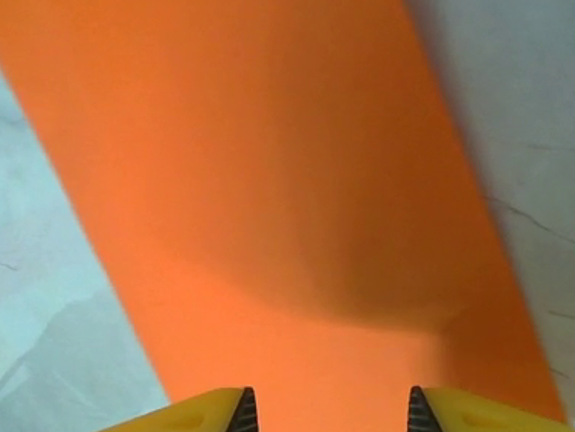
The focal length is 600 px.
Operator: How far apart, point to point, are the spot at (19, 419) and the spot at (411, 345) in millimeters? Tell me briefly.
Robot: Around 224 mm, point to point.
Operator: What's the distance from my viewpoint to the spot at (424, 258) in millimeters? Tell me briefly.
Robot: Estimated at 88 mm.
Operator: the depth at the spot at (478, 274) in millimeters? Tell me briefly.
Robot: Approximately 84 mm.
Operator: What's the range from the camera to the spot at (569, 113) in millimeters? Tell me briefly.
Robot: 65 mm from the camera.
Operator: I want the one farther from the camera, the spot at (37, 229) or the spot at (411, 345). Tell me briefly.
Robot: The spot at (37, 229), I'd say.
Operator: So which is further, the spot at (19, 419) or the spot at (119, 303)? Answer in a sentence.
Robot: The farther one is the spot at (19, 419).
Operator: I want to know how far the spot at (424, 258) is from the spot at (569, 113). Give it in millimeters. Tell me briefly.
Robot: approx 31 mm
